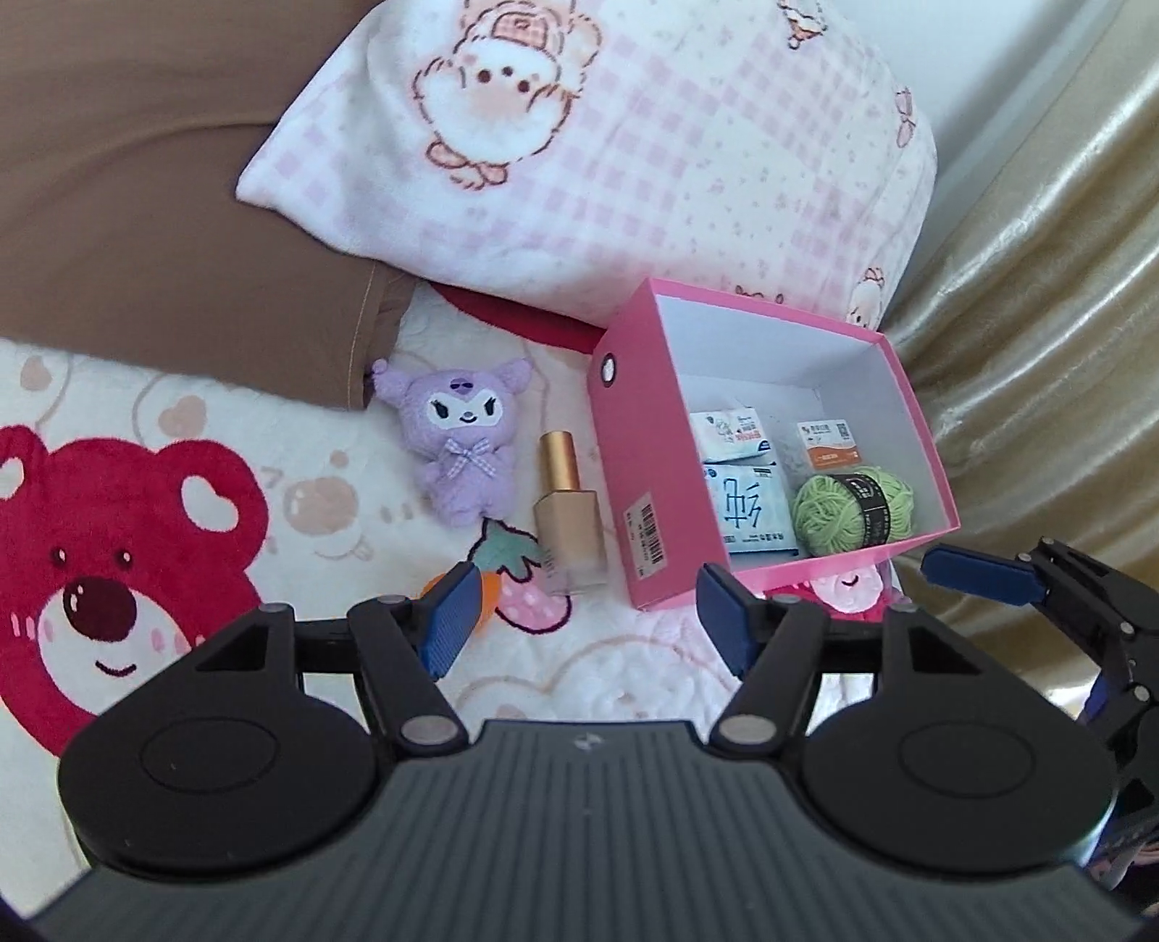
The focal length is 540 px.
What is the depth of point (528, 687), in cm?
30.2
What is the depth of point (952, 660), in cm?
6.9
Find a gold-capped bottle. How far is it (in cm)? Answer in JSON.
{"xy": [569, 530], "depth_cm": 34.0}
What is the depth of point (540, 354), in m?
0.414
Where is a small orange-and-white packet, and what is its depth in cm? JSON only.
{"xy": [830, 444], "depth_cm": 47.1}
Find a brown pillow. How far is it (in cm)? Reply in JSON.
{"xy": [167, 218], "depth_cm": 23.0}
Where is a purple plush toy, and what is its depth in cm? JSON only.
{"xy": [464, 443], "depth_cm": 32.5}
